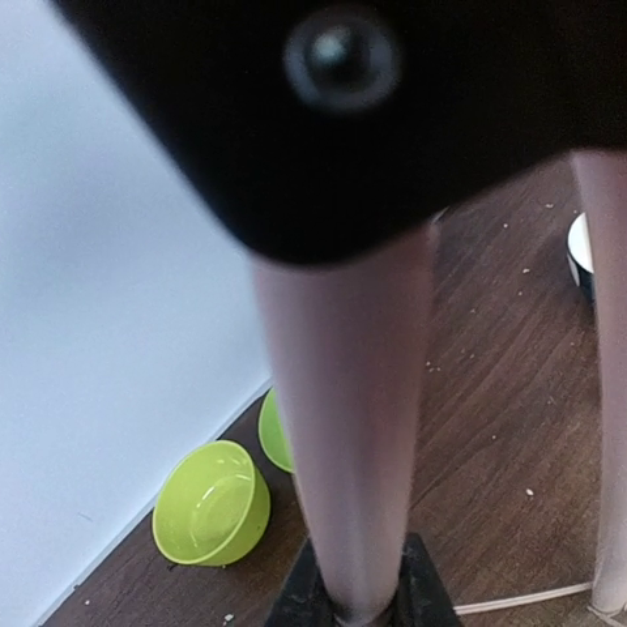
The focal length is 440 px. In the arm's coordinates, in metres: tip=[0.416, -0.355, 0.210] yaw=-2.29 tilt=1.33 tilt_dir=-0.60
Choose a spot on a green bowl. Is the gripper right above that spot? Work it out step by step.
Green bowl: at (210, 515)
Going straight down, the gripper lands: below the picture
Error right in the picture ≈ -0.237 m
Error up in the picture ≈ 0.127 m
Picture right, in the arm's axes = (cos(yaw), sin(yaw)) = (cos(-2.29), sin(-2.29)) = (-0.659, -0.752)
Picture up, in the arm's axes = (-sin(yaw), cos(yaw)) = (0.752, -0.659)
Move = error right · picture right + error up · picture up = -0.237 · (-0.659, -0.752) + 0.127 · (0.752, -0.659) = (0.252, 0.095) m
Goal = tip + move = (0.416, -0.355) + (0.252, 0.095) = (0.668, -0.260) m
Length of the move = √(0.252² + 0.095²) = 0.269 m
Lined up (within 0.02 m)? 0.269 ≥ 0.02, so no
